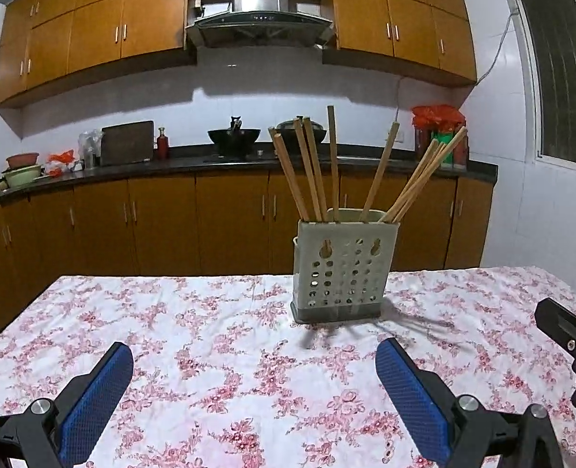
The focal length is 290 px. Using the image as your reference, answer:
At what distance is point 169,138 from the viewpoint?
188.3cm

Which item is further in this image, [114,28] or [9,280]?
[114,28]

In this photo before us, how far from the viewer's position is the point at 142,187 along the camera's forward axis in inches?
55.72

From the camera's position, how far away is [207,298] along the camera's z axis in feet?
1.444

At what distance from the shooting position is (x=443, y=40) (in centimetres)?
153.5

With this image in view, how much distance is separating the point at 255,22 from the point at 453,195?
5.193ft

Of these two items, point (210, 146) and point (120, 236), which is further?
point (210, 146)

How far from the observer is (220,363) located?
30.2cm

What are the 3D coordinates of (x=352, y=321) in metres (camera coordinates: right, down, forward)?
(0.093, 0.122, 0.398)

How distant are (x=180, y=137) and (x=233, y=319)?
72.21 inches

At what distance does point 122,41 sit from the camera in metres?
1.308

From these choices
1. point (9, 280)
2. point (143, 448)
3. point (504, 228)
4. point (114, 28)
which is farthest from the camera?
point (504, 228)

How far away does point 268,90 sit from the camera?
1886mm

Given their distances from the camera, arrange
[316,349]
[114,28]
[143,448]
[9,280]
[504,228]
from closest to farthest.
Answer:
[143,448]
[316,349]
[9,280]
[114,28]
[504,228]

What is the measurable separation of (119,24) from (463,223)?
256.8 centimetres

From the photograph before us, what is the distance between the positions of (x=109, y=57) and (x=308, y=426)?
79.84 inches

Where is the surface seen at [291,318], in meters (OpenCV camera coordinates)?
(0.006, 0.119, 0.403)

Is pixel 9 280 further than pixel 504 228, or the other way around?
pixel 504 228

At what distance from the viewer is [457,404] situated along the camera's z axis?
6.5 centimetres

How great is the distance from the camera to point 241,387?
26.8 cm

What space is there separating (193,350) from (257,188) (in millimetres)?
1247

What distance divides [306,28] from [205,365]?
1.845m

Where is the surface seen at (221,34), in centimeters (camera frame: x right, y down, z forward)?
(-37.3, -127.4, 150.8)
